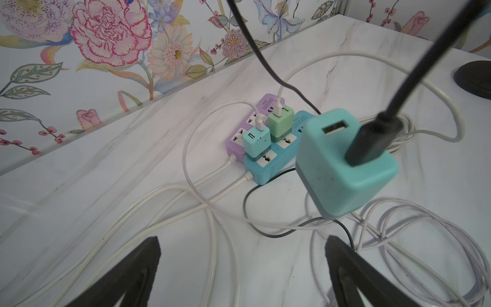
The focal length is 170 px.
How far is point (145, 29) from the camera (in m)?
0.399
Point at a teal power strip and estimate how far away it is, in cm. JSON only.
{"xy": [265, 169], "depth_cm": 26.9}
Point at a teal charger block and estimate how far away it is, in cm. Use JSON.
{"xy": [342, 163], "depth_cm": 9.3}
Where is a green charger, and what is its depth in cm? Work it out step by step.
Position in the image: (280, 124)
Endpoints: (276, 141), (283, 105)
Size in pixels = √((283 - 276)² + (141 - 105)²) = 37 px
Actual size ≈ 5.7 cm
Distance = focal length × actual size / size in pixels = 170 × 5.7 / 37 = 26.2 cm
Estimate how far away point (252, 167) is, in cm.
27.6
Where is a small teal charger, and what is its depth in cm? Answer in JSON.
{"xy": [256, 143], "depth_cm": 25.5}
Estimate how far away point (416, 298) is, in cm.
19.4
